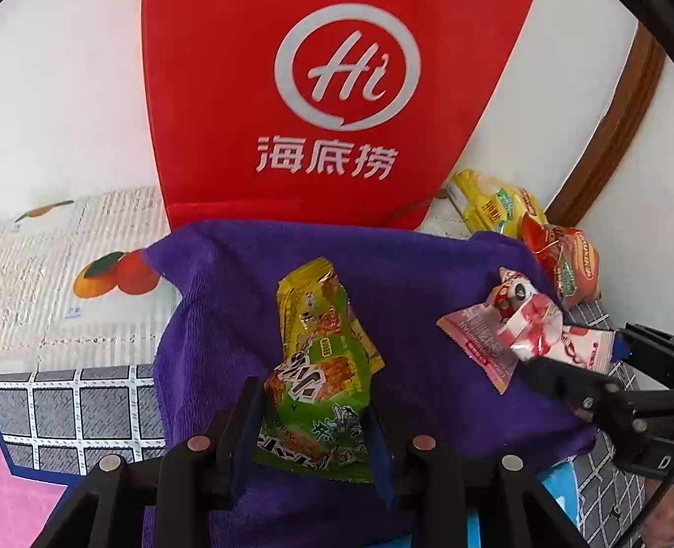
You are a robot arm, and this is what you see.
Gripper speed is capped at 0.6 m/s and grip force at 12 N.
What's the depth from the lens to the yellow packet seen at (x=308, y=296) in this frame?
Roughly 0.163 m from the viewpoint.

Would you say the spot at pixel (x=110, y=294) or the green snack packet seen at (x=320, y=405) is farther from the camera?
The spot at pixel (x=110, y=294), by depth.

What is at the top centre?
a red bag with a white logo

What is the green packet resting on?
The green packet is on the purple cloth.

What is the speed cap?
0.6 m/s

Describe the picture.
Black gripper jaws are around a green snack packet on a purple cloth, with another gripper at a pink packet on the right and a red bag behind.

